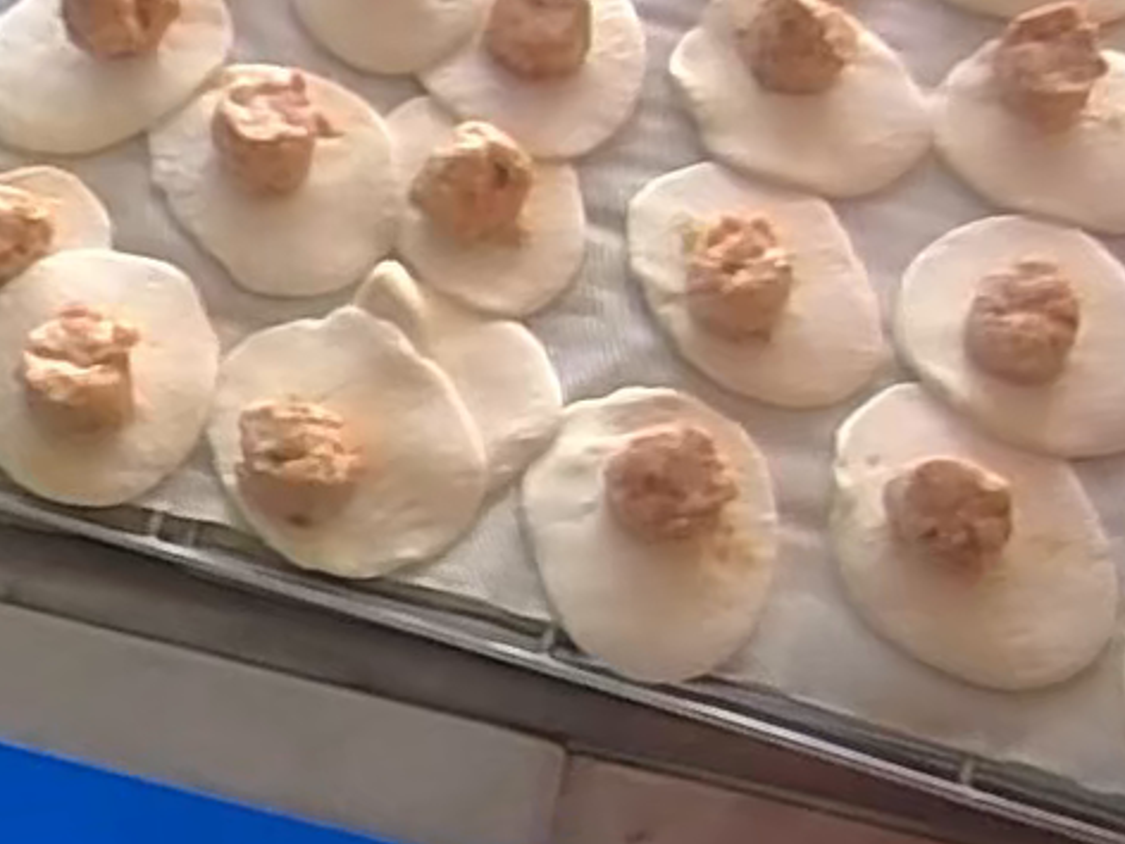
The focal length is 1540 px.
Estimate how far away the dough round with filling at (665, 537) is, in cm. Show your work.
Endpoints: (652, 388), (652, 686)
Physical size ≈ 10.5 cm
Size in the image = 686 − 388 = 298 px
Distance = focal length × physical size ÷ size in the image = 1540 × 10.5 ÷ 298 = 54.3 cm
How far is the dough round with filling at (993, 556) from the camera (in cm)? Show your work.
Endpoints: (920, 386), (922, 665)
Physical size ≈ 9.7 cm
Size in the image = √((922 − 920)² + (665 − 386)²) = 279 px
Distance = focal length × physical size ÷ size in the image = 1540 × 9.7 ÷ 279 = 53.5 cm
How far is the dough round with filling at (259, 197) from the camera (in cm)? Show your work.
Endpoints: (152, 182), (399, 182)
Physical size ≈ 9.6 cm
Size in the image = 399 − 152 = 247 px
Distance = focal length × physical size ÷ size in the image = 1540 × 9.6 ÷ 247 = 59.9 cm
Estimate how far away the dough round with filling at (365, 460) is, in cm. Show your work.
Endpoints: (208, 445), (484, 445)
Physical size ≈ 9.9 cm
Size in the image = 484 − 208 = 276 px
Distance = focal length × physical size ÷ size in the image = 1540 × 9.9 ÷ 276 = 55.2 cm
